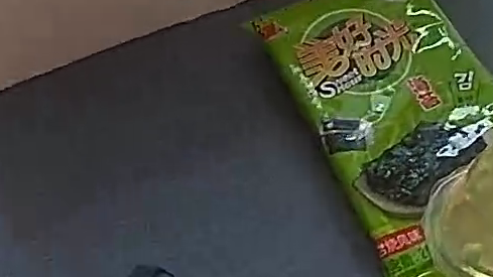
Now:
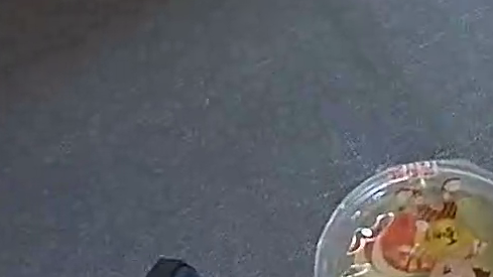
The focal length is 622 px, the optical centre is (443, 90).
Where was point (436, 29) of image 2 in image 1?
out of view
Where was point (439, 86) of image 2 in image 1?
out of view
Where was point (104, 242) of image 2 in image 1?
out of view
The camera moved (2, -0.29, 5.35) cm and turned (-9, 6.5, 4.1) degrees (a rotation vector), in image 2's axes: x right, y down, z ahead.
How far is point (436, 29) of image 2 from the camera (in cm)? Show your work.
Same point in image 1: out of view, so can't triangulate
Depth by eye ~ 18.5 cm
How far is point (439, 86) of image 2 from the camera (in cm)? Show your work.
Same point in image 1: out of view, so can't triangulate
Depth by eye ~ 17.3 cm
